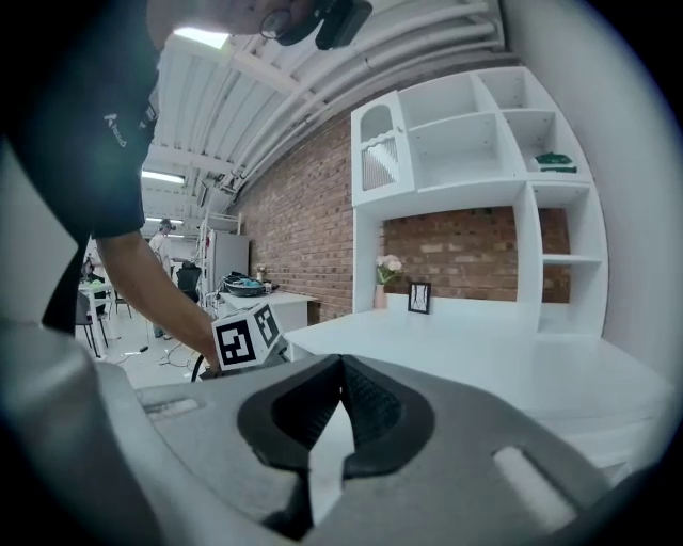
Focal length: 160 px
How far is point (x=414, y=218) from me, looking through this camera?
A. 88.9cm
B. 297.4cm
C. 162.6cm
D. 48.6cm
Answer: A.
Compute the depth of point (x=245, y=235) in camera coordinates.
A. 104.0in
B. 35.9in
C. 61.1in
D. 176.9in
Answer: A.
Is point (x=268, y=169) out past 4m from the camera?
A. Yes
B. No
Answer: B.
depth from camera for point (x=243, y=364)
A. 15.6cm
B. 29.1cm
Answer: A.
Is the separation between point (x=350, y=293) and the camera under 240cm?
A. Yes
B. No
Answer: A.
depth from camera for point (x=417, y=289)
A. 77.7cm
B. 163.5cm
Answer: A.
